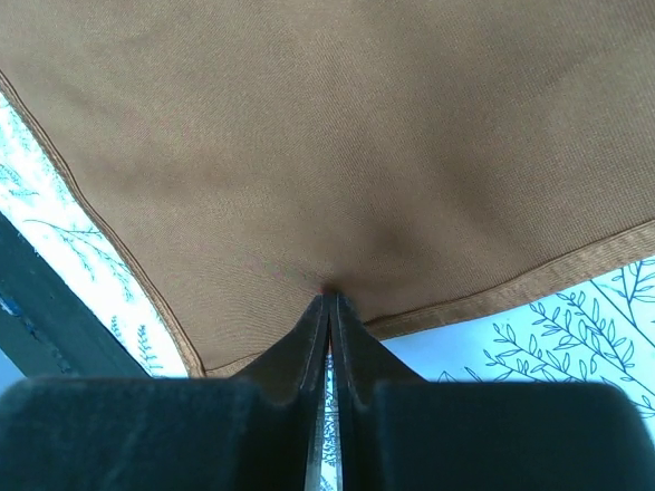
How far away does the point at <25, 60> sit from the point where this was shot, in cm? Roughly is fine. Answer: 17 centimeters.
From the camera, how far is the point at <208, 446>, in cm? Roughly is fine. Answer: 3 centimeters.
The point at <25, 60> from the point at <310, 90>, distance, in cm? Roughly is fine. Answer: 13 centimeters.
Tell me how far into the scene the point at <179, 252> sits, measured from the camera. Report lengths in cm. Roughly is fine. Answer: 18 centimeters.
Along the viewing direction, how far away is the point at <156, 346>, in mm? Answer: 215 millimeters.
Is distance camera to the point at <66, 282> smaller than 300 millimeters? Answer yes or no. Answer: Yes.
